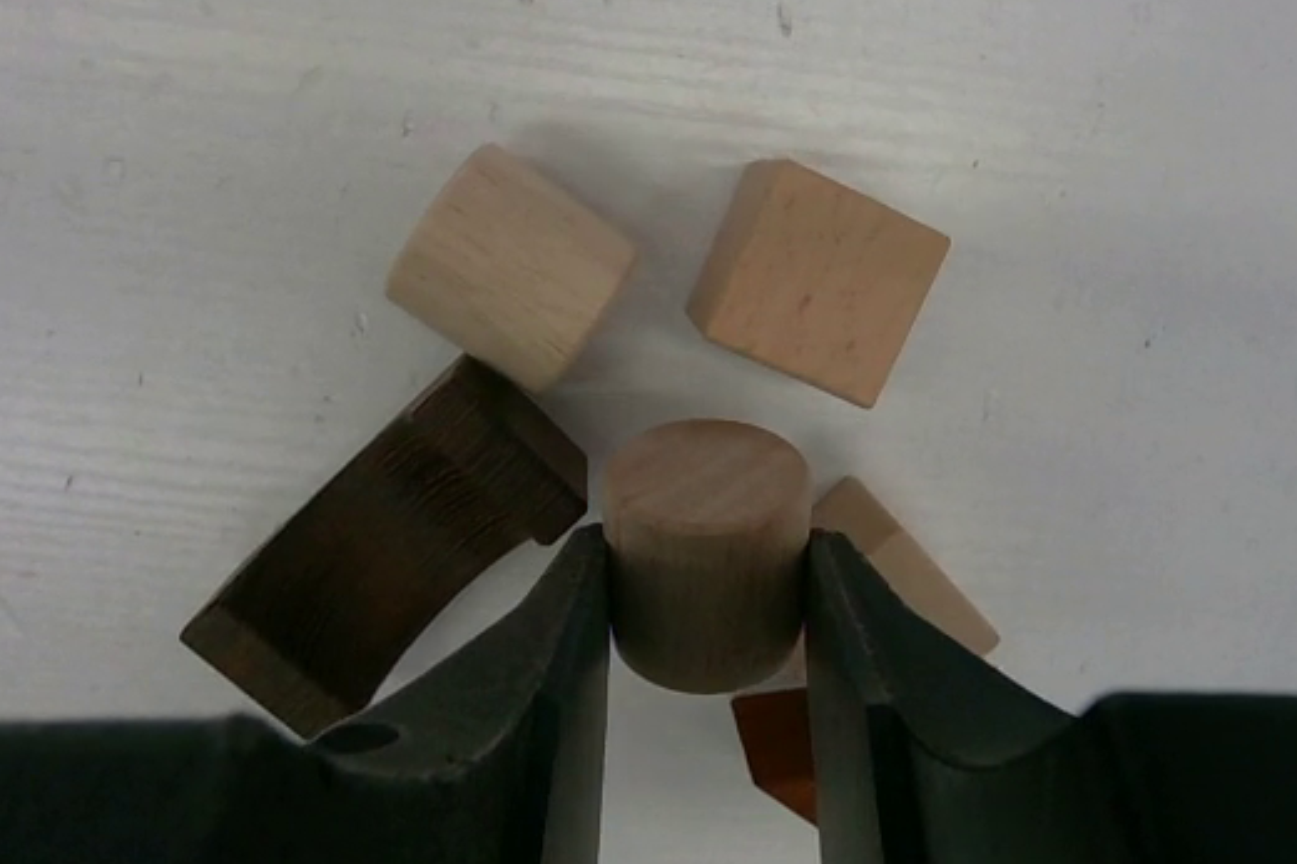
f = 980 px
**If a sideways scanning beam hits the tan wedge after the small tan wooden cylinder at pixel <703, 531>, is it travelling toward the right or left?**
Right.

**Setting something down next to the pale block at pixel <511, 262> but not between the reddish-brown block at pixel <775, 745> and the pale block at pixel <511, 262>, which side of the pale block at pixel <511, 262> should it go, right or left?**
Left.

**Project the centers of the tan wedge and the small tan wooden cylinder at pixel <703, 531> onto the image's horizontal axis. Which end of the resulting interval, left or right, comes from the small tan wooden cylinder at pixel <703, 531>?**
Left.

